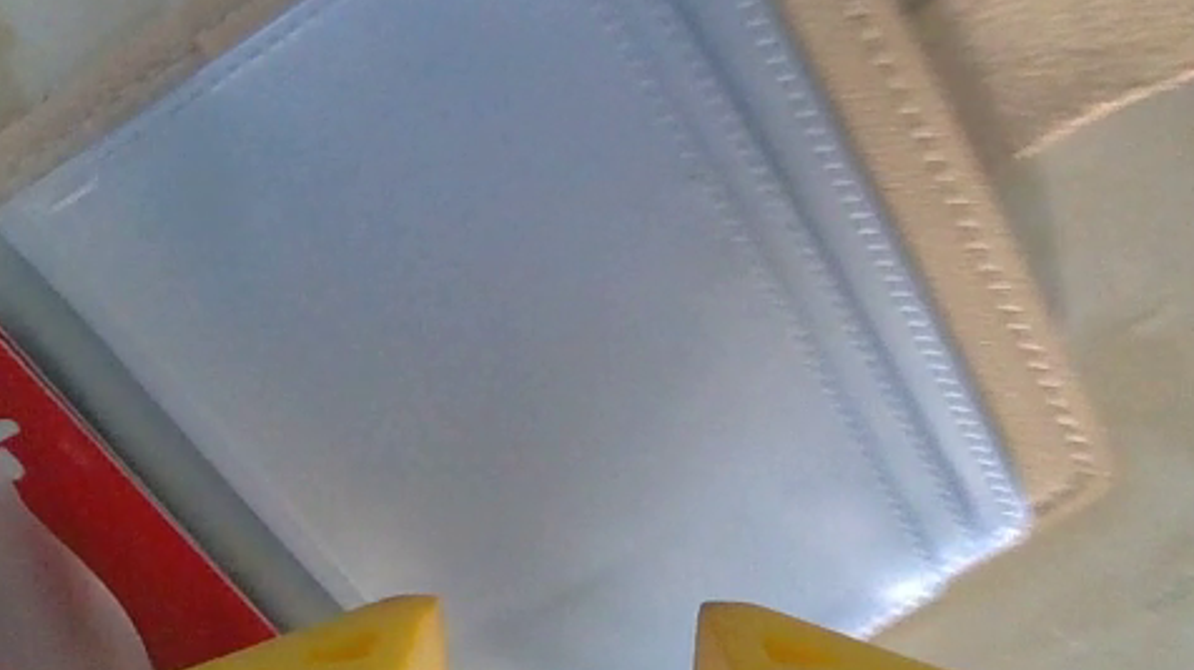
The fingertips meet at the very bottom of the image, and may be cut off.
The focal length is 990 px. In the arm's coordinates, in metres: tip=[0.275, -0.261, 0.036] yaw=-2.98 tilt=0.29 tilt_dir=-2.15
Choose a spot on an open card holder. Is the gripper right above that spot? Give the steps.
Open card holder: pixel (891, 159)
Where the gripper would land: (539, 557)
Offset right in the image ~ 0.041 m
Offset up in the image ~ 0.044 m
Image right, in the arm's axes = (cos(yaw), sin(yaw)) = (cos(-2.98), sin(-2.98)) = (-0.987, -0.161)
Image up, in the arm's axes = (-sin(yaw), cos(yaw)) = (0.161, -0.987)
Move = offset right * image right + offset up * image up = 0.041 * (-0.987, -0.161) + 0.044 * (0.161, -0.987) = (-0.033, -0.050) m
Goal = tip + move = (0.275, -0.261) + (-0.033, -0.050) = (0.242, -0.311) m
Length of the move = sqrt((-0.033)**2 + (-0.050)**2) = 0.060 m
Lined up (within 0.02 m)? 0.060 >= 0.02, so no
